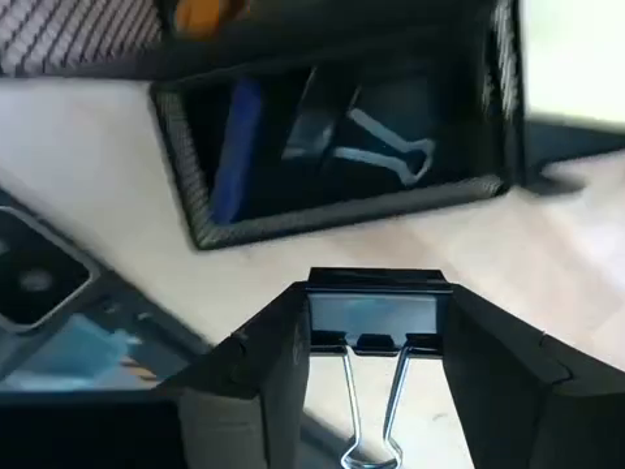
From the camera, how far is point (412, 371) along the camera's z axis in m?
0.192

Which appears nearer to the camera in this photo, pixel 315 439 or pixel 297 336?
pixel 297 336

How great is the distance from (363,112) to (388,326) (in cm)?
8.6

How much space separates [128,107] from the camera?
16.2 centimetres

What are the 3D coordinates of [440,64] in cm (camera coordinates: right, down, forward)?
(4.6, -6.0, 14.8)

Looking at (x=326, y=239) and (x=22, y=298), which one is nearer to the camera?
(x=22, y=298)

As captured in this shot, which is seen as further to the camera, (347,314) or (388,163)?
(388,163)

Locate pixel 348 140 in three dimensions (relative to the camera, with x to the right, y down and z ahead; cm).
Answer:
(1.4, -3.5, 15.6)

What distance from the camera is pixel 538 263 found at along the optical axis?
17.6 centimetres

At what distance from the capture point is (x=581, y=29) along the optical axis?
0.138 metres

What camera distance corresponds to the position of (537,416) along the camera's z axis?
6.1cm

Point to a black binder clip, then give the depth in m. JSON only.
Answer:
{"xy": [376, 313], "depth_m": 0.095}

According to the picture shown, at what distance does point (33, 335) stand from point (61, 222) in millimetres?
56

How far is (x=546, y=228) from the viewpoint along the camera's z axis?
0.171 meters

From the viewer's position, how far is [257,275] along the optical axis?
0.181 meters

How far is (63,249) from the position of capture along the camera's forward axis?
0.547 feet

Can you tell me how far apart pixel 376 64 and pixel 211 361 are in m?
0.119

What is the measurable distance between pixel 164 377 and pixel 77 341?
0.129 ft
